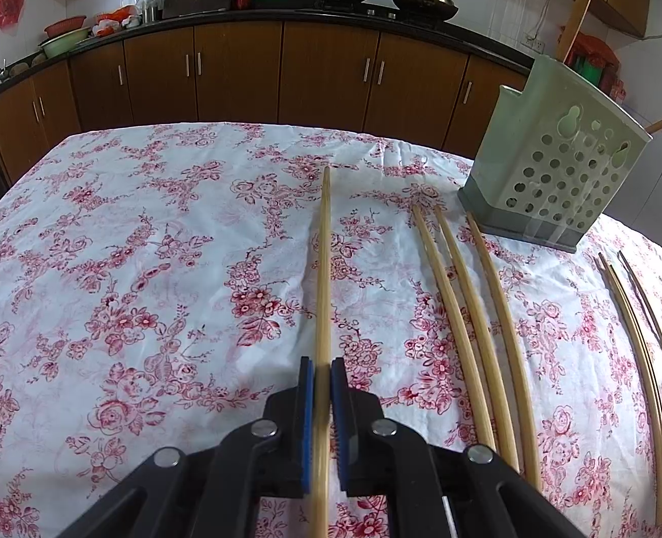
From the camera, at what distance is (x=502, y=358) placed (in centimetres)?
14.4

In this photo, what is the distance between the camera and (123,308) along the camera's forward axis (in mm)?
133

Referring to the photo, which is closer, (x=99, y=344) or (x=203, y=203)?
(x=99, y=344)

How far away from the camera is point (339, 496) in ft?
0.303

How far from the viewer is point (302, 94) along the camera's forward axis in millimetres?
1166

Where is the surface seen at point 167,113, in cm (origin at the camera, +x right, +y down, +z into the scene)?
(-75.8, -75.0, 119.6)

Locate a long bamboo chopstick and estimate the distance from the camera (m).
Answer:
(323, 265), 0.165 m

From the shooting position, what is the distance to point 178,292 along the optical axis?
0.144 m

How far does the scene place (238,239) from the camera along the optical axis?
0.575 ft

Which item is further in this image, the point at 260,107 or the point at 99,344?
the point at 260,107

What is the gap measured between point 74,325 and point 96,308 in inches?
0.63

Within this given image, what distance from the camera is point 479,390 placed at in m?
0.125

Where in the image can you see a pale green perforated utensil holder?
(554, 157)

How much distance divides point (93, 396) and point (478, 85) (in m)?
1.480

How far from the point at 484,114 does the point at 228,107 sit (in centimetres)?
113.1

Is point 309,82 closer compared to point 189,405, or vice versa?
point 189,405

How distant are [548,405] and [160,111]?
1.627 meters

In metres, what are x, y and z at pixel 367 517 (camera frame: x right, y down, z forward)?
(0.015, 0.091, 0.087)

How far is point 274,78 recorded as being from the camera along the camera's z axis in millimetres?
1112
